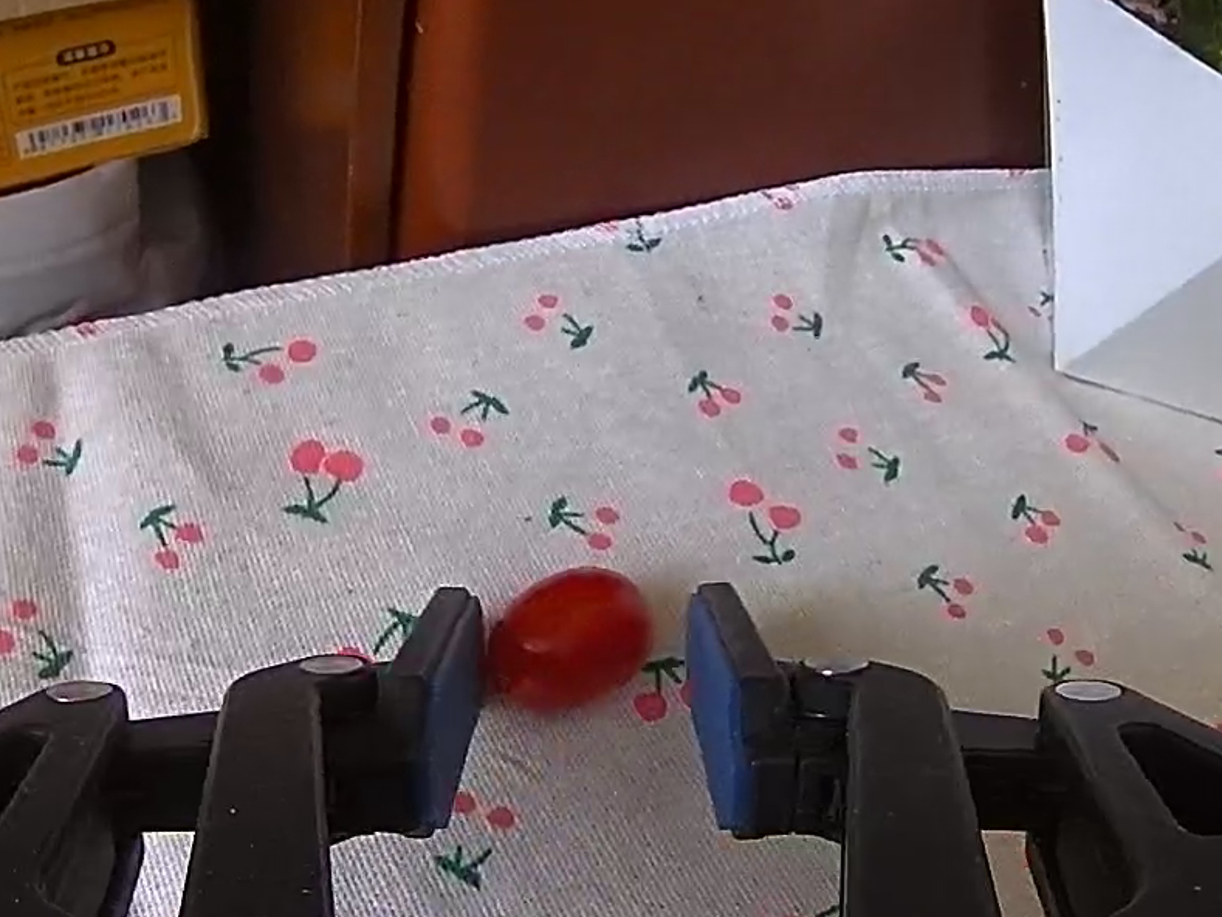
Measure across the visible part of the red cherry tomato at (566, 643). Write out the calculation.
Physical size ~ 1.9 cm
Opposite edges: (534, 584), (597, 700)
Size in pixels = sqrt((597 - 534)**2 + (700 - 584)**2) = 132 px
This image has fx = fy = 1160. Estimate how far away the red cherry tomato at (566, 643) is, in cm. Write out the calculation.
Distance from the camera = focal length * physical size / size in pixels = 1160 * 1.9 / 132 = 16.7 cm
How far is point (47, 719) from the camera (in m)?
0.086
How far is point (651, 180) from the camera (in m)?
0.251
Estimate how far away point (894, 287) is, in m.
0.261
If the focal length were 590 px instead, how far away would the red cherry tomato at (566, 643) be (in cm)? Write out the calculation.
Distance from the camera = focal length * physical size / size in pixels = 590 * 1.9 / 132 = 8.5 cm
